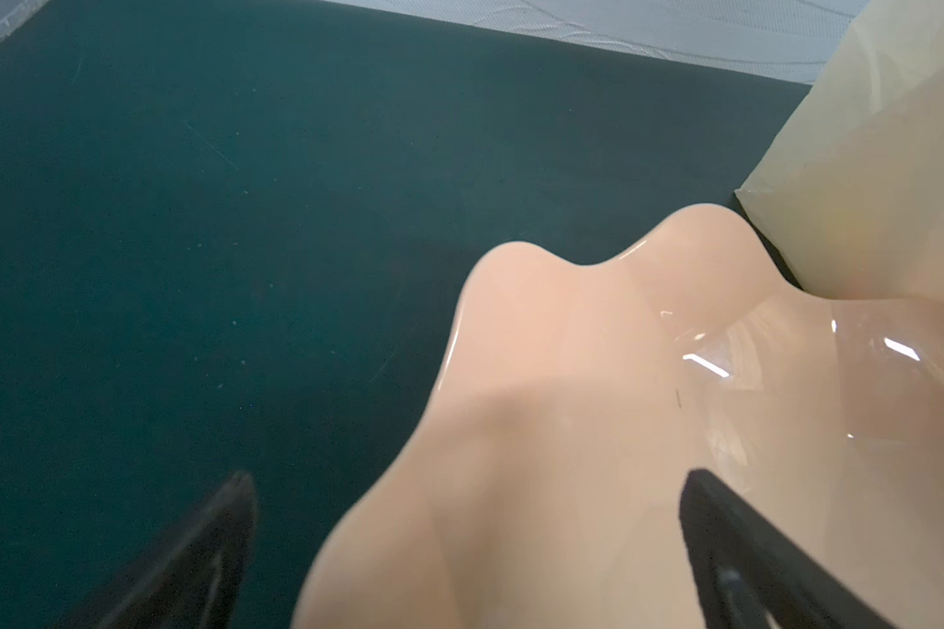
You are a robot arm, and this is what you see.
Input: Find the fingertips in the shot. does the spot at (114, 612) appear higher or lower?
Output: lower
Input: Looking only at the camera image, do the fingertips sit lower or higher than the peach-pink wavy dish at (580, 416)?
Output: lower
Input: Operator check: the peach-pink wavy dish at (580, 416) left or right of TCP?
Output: right
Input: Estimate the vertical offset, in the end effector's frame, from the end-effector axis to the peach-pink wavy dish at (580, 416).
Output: down 32 mm
